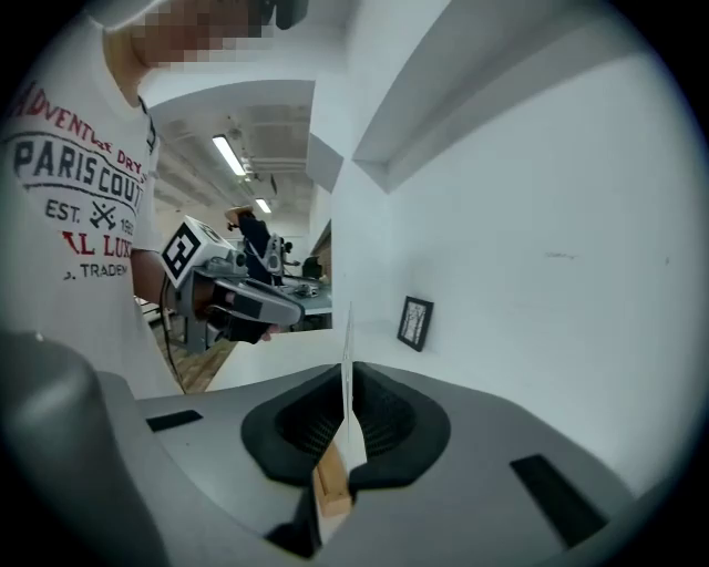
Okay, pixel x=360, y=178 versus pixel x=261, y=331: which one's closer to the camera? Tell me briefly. Pixel x=261, y=331.
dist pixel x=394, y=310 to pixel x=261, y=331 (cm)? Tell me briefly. About 53.9 centimetres apart.
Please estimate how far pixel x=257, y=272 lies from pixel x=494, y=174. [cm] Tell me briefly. ~154.2 centimetres
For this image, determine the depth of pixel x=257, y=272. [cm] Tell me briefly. 131.4 centimetres.
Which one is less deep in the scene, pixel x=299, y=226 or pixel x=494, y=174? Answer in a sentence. Pixel x=494, y=174 is in front.
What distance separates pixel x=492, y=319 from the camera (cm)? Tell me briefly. Looks like 28.0 centimetres.
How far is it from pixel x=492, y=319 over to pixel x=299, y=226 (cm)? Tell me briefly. approx 477.3 centimetres
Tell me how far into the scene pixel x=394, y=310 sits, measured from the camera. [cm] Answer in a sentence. It's 65.9 centimetres away.
